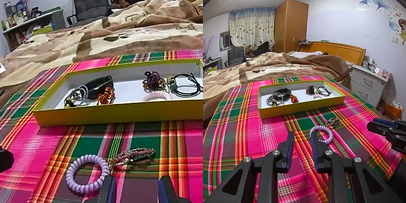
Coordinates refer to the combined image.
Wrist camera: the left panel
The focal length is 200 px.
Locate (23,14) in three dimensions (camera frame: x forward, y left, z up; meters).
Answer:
(2.544, 1.130, 1.232)

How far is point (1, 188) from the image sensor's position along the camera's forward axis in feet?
0.778

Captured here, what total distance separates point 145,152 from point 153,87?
0.487 feet

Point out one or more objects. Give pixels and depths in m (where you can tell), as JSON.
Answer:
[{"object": "yellow-green tray", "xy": [127, 112], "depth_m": 0.277}, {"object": "lilac spiral hair tie", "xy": [88, 175]}, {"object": "brown beaded bracelet", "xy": [134, 157]}]

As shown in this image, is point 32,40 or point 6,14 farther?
point 6,14

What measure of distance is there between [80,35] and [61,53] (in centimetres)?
29.8

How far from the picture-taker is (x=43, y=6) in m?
2.629

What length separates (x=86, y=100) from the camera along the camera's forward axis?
373 mm

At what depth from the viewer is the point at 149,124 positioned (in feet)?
0.892

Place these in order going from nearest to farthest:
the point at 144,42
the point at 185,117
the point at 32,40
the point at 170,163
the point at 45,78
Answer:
1. the point at 170,163
2. the point at 185,117
3. the point at 45,78
4. the point at 144,42
5. the point at 32,40

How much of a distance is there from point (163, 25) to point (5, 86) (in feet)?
2.819

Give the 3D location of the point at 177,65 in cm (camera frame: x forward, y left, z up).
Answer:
(36.7, -14.3, 7.2)

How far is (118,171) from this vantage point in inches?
8.44

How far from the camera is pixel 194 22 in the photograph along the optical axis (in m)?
1.108

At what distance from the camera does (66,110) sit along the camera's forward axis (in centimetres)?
30.2

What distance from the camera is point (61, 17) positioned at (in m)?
2.577

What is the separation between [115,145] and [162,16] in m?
1.113

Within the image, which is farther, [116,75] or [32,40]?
[32,40]
